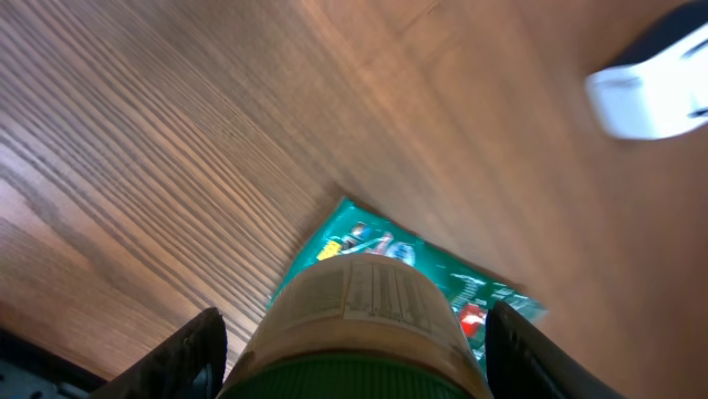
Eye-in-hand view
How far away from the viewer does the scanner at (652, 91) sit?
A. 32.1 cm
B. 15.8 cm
A
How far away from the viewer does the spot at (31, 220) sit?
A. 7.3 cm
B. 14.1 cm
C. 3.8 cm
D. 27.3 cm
D
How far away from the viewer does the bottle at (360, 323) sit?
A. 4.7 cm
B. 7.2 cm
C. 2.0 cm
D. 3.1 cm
B
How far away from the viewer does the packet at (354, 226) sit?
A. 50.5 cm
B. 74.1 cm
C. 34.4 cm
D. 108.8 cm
C
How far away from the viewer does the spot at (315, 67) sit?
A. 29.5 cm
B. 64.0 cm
A
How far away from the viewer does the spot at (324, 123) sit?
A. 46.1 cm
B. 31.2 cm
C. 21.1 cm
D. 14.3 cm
B
